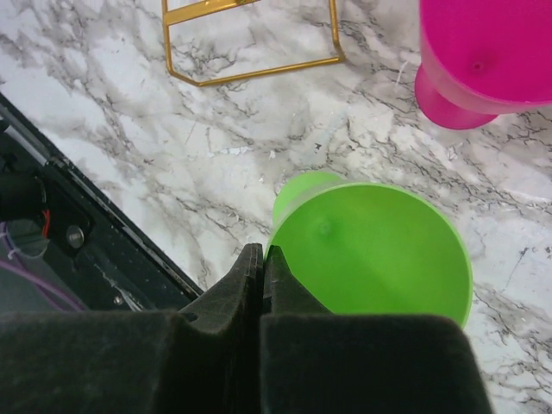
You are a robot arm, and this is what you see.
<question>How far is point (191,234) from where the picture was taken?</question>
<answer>The depth of point (191,234) is 38.5 cm.</answer>
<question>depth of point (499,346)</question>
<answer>From the viewpoint of this photo, point (499,346) is 29.2 cm away.</answer>
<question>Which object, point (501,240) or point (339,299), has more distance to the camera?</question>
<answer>For point (501,240) versus point (339,299), the deeper object is point (501,240).</answer>
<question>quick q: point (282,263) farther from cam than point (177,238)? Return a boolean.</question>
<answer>false</answer>
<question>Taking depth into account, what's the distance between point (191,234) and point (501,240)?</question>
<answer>From point (191,234) to point (501,240) it is 30.5 cm.</answer>
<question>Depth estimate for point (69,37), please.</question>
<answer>In camera coordinates, point (69,37) has a depth of 40.4 cm.</answer>
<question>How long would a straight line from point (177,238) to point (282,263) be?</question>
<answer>The estimated distance from point (282,263) to point (177,238) is 30.2 cm.</answer>
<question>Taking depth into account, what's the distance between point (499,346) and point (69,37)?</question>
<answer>Point (499,346) and point (69,37) sit about 56.5 cm from each other.</answer>
